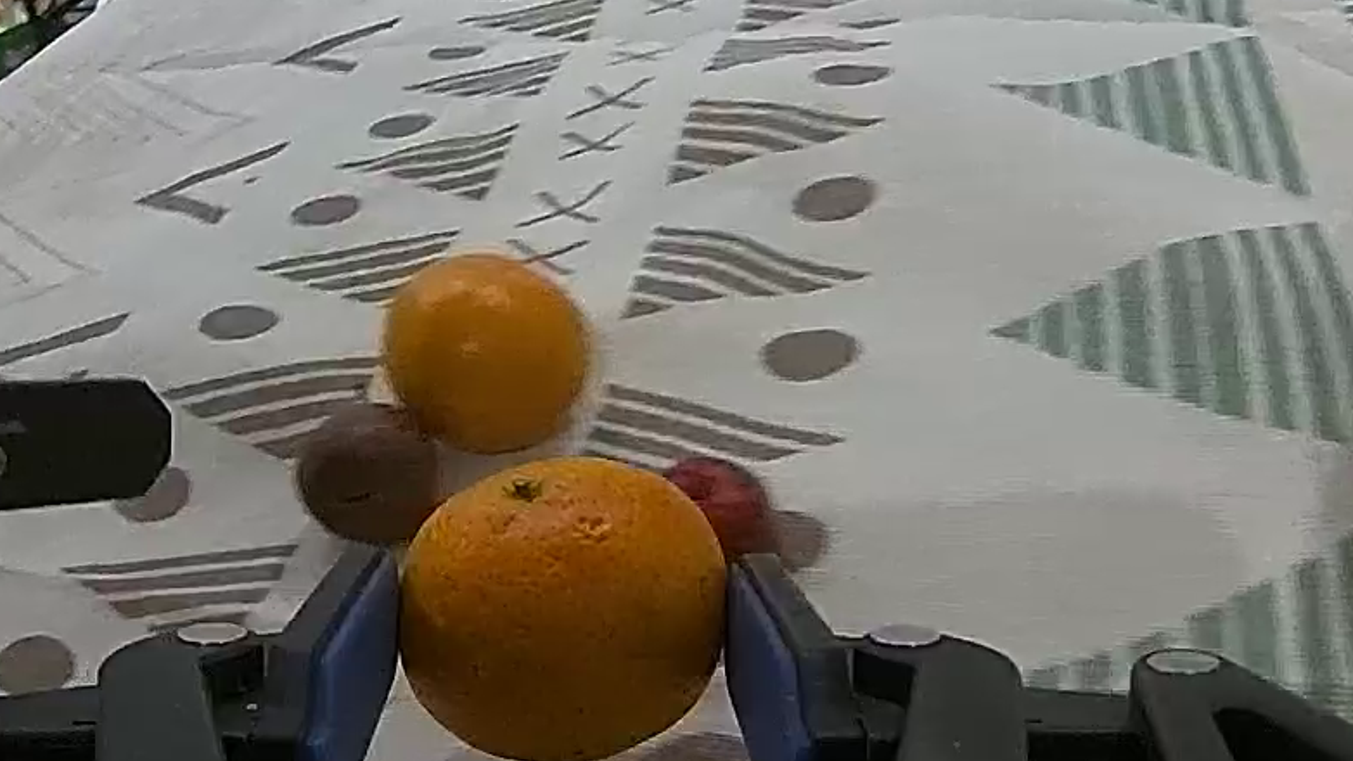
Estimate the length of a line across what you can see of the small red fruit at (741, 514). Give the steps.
True size ≈ 1.9 cm
Opposite edges: (696, 457), (769, 550)
Size in the image = √((769 − 696)² + (550 − 457)²) = 118 px
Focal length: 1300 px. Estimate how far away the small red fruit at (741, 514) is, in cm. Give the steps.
Distance from the camera = focal length × true size / size in the image = 1300 × 1.9 / 118 = 20.9 cm
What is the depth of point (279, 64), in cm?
41.9
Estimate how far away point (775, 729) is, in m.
0.10
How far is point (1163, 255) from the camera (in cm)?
24.1
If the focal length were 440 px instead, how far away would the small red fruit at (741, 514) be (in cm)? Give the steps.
Distance from the camera = focal length × true size / size in the image = 440 × 1.9 / 118 = 7.1 cm
